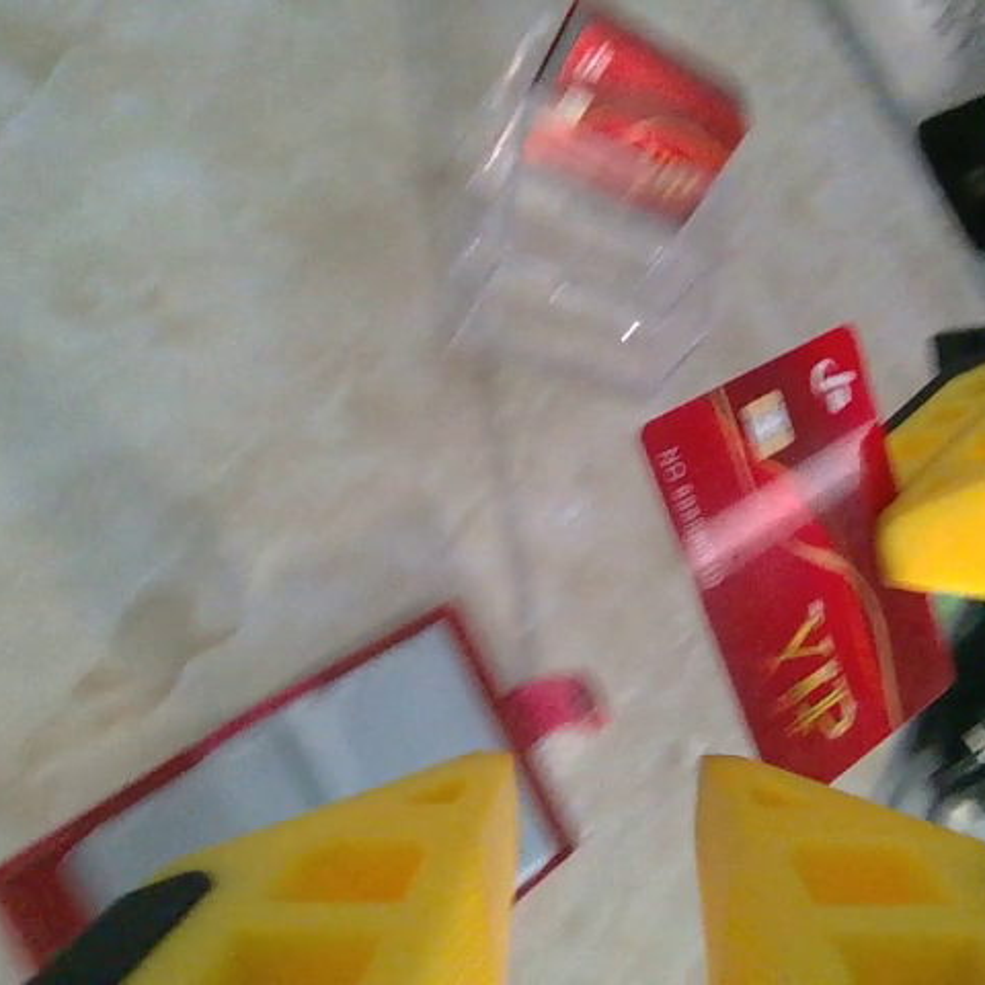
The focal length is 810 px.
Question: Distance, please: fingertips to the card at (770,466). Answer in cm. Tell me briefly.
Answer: The separation between the fingertips and the card at (770,466) measures 7.7 cm.

